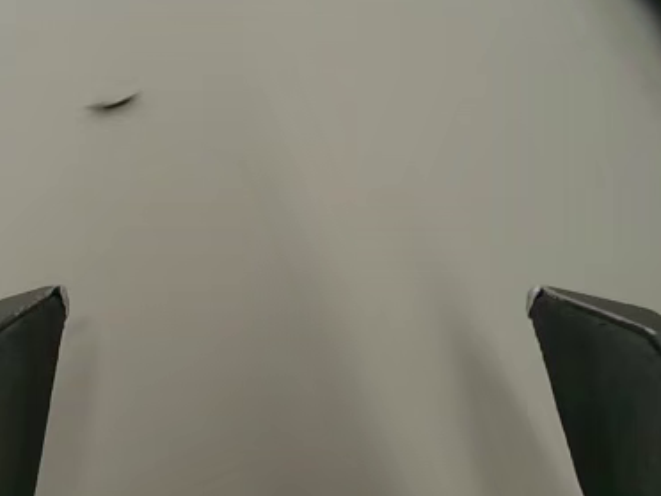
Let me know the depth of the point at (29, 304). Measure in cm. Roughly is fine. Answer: about 8cm
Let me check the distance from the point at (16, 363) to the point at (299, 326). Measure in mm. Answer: about 60mm
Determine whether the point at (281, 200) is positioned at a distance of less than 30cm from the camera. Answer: yes
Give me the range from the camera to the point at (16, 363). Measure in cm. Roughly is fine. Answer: about 8cm
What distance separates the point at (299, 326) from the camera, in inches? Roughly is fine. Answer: about 5in
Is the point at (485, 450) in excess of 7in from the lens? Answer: no
